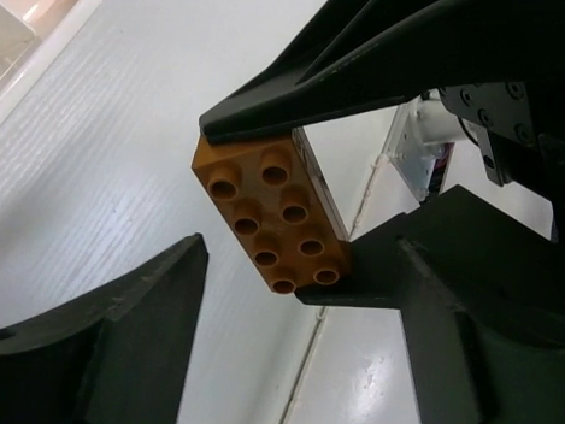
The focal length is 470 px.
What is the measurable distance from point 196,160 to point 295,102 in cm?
3.6

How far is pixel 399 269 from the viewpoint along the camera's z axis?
138 millimetres

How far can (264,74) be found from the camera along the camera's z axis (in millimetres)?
144

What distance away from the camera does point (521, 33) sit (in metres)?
0.078

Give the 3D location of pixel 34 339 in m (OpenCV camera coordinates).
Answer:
(-0.037, 0.019, 0.075)

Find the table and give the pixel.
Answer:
(170, 116)

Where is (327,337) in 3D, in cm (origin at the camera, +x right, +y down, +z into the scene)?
(3.7, 10.3, 39.2)

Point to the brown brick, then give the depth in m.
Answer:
(272,211), 0.147 m

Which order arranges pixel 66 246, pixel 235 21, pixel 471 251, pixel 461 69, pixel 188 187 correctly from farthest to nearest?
1. pixel 235 21
2. pixel 188 187
3. pixel 66 246
4. pixel 471 251
5. pixel 461 69

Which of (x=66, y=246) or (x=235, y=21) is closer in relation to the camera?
(x=66, y=246)

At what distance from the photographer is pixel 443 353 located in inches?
3.55

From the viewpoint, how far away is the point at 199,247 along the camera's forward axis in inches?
5.83

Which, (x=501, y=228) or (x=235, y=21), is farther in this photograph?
(x=235, y=21)

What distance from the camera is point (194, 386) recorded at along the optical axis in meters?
0.299

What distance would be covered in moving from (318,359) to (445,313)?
1.019 feet

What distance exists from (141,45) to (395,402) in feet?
1.285

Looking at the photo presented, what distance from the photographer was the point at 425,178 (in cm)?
53.2

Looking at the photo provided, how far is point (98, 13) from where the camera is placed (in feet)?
0.858

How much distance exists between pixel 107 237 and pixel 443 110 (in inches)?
14.82
